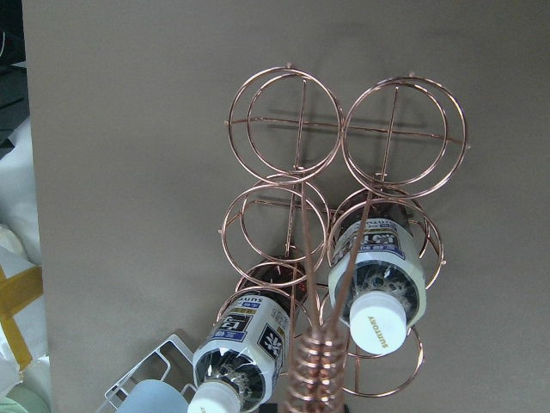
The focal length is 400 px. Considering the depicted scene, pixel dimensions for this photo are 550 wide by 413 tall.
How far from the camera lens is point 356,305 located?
0.256m

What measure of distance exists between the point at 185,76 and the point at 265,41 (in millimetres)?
93

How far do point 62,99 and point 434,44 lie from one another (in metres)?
0.406

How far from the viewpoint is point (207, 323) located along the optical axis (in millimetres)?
487

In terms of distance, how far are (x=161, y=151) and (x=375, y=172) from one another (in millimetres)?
237

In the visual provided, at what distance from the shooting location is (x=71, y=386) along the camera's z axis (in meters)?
0.545

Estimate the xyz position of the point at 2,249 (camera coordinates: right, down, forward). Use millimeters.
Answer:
(-387, 57, 564)

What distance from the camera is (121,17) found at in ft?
1.408

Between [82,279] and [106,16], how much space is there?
0.312 meters

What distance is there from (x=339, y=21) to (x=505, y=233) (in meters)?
0.269

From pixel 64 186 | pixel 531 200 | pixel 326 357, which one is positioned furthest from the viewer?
pixel 64 186

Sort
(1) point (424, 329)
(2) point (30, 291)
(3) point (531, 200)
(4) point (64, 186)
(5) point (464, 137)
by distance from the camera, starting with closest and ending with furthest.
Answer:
(5) point (464, 137) → (3) point (531, 200) → (1) point (424, 329) → (4) point (64, 186) → (2) point (30, 291)

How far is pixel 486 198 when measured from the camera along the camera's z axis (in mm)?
400

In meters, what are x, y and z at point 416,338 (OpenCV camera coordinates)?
(0.156, 0.143, 0.442)

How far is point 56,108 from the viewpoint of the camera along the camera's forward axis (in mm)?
464

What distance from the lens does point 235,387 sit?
30.7 cm

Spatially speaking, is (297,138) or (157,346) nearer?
(297,138)

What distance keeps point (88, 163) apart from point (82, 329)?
0.717 ft

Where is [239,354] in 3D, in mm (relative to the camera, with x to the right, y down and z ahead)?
(-28, 114, 312)

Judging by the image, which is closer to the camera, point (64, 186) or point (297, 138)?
point (297, 138)

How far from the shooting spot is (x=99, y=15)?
433 millimetres

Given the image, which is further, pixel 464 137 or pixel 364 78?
pixel 364 78

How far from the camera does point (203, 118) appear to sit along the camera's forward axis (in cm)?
43.6
